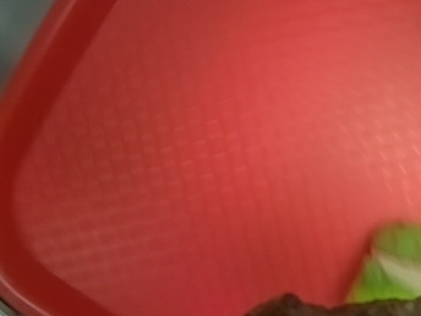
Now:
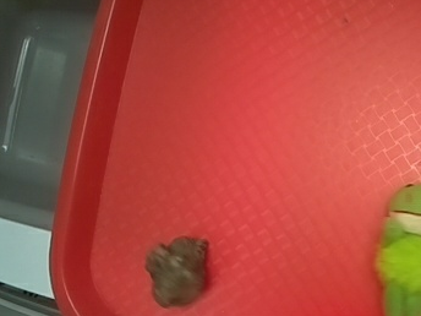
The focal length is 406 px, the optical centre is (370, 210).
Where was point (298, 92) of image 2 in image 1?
[337, 82]
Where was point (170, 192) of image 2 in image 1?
[142, 134]
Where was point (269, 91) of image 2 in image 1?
[305, 66]
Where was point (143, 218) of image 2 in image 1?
[98, 151]
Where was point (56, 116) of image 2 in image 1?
out of view
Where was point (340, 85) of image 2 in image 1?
[388, 95]
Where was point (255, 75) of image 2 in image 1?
[295, 40]
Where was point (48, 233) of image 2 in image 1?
out of view
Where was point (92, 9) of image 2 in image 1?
out of view
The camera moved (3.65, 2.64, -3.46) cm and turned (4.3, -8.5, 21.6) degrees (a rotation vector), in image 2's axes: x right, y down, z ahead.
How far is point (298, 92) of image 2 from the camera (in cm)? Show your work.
Match in image 1: (337, 82)
Lens distortion: small
Corrected for the turn = (337, 82) rotated by (-4.3, 8.5, -21.6) degrees = (358, 124)
Shift in x = 358 - 298 = 60 px
Pixels from centre = 358 - 370 = -12 px
Depth = (focal length * move right - pixels from centre * move ahead) / shift = (406 * 3.65 - (-12) * (-3.46)) / 60 = (1481.9 - 41.52) / 60 = 1440.38 / 60 = 24.0 cm
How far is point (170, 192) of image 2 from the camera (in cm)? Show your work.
Match in image 1: (142, 134)
Lens distortion: too large to triangulate
Depth: about 24.4 cm
